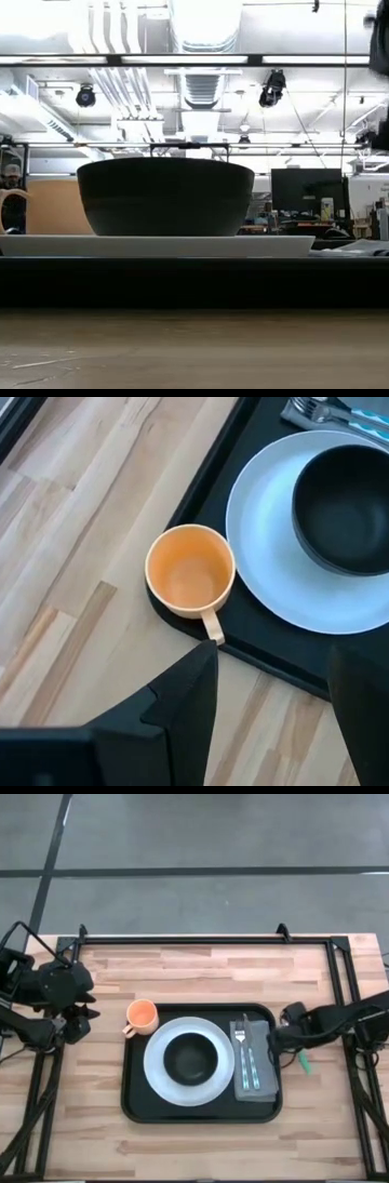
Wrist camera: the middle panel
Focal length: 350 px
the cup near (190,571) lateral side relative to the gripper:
Left.
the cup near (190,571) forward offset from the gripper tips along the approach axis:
295 mm.
